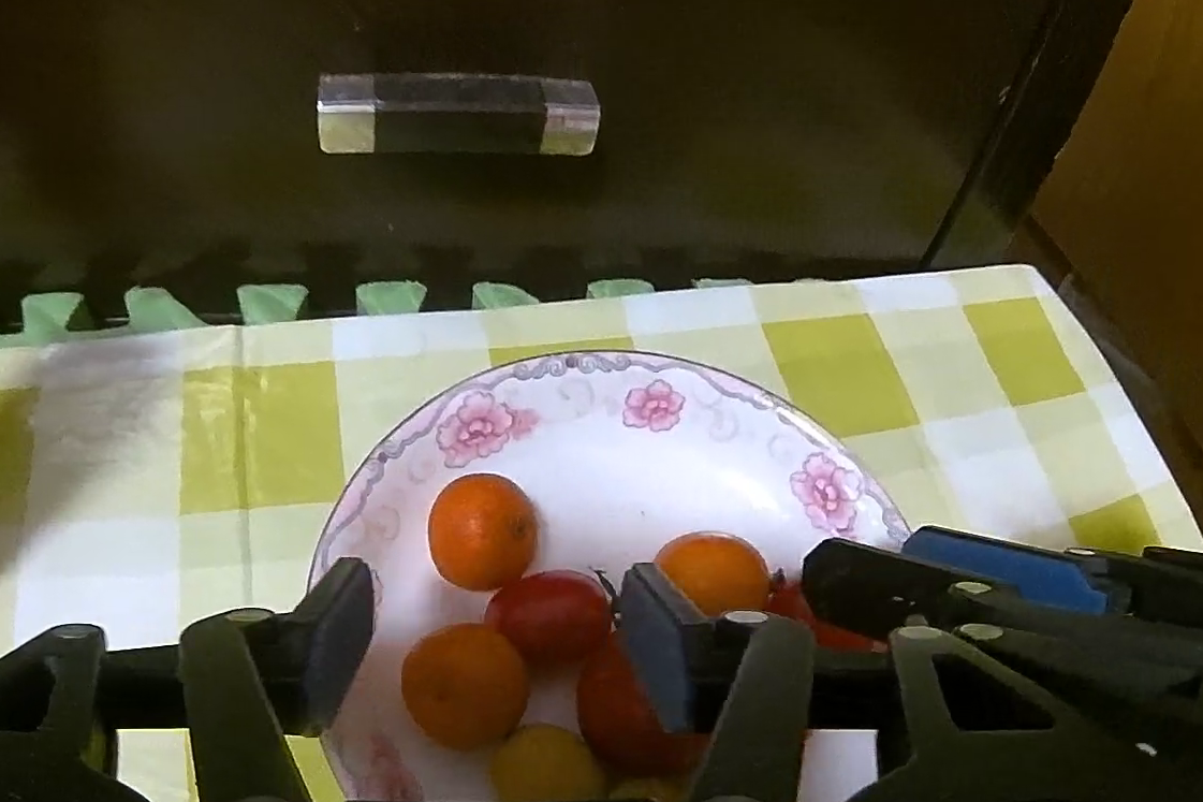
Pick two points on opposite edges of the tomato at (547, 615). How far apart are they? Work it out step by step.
Real size ≈ 2.5 cm
Opposite edges: (541, 572), (556, 666)
Apparent size = √((556 − 541)² + (666 − 572)²) = 95 px
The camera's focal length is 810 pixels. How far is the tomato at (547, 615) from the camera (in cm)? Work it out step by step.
Distance from the camera = focal length × real size ÷ apparent size = 810 × 2.5 ÷ 95 = 21.3 cm
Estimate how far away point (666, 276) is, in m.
0.322
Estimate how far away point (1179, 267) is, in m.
0.565
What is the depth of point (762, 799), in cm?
6.3
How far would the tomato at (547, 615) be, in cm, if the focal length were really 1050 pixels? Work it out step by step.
Distance from the camera = focal length × real size ÷ apparent size = 1050 × 2.5 ÷ 95 = 27.6 cm
